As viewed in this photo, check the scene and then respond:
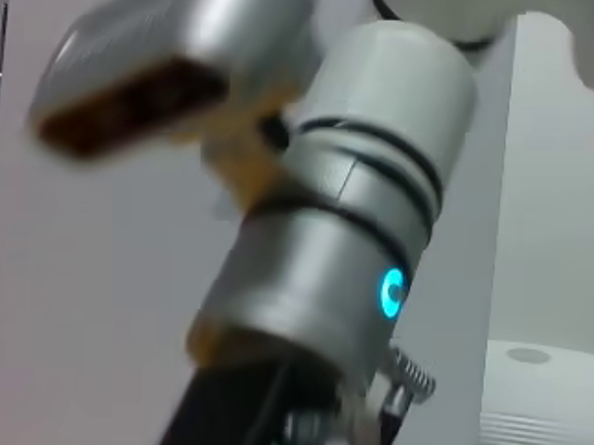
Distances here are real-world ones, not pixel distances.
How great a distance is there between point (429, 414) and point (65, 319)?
0.970ft

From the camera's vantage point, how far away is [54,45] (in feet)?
2.969

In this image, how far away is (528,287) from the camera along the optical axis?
2.791m

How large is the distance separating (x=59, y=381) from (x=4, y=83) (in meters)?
0.243

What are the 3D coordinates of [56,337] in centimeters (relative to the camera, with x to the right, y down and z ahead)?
(-19.0, 9.1, 89.5)

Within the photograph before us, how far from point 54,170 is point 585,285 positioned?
6.850ft

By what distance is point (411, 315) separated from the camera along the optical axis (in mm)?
842

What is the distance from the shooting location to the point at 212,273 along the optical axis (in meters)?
0.872

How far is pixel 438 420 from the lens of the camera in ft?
2.740

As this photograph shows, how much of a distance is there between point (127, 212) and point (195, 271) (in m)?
0.072

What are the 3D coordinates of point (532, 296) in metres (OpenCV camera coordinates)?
(0.590, 0.187, 2.790)

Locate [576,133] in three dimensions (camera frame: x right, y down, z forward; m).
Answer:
(0.696, -0.223, 2.773)

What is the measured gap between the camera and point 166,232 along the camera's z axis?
0.881 meters

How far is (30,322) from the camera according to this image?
89.9 cm

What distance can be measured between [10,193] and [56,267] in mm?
71

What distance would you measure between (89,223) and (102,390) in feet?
0.434

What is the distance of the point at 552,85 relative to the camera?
278.2cm

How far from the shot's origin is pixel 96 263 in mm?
891
